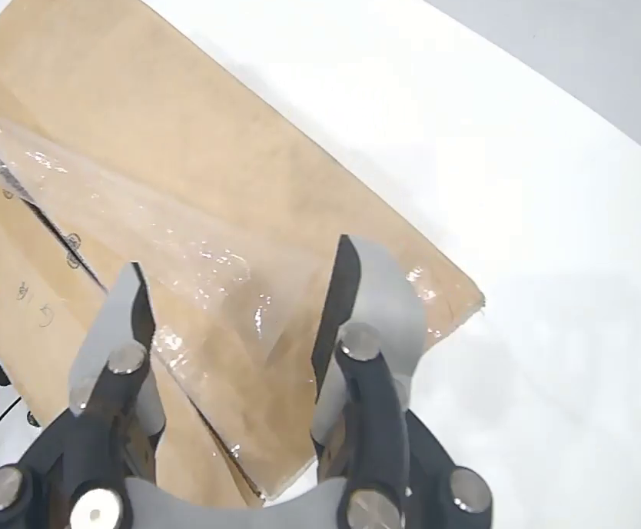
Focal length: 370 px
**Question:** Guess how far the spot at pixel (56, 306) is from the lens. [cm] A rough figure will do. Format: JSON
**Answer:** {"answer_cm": 19}

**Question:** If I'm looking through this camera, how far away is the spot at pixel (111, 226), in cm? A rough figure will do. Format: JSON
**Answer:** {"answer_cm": 17}

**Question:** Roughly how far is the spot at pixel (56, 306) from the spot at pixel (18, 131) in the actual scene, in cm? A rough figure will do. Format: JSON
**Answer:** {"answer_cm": 10}

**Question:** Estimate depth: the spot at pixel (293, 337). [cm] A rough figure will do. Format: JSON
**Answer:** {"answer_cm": 15}

